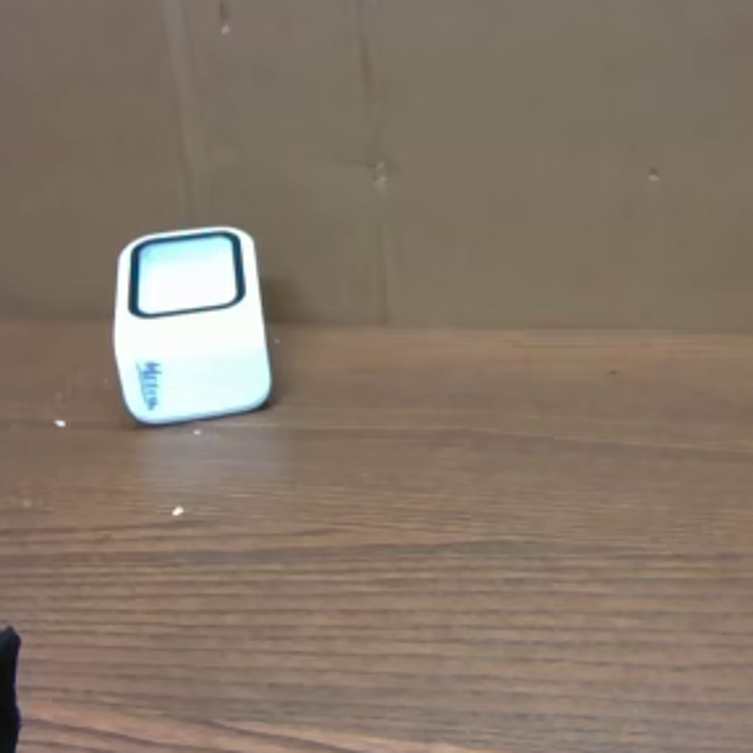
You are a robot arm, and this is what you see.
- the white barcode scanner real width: 8.6 centimetres
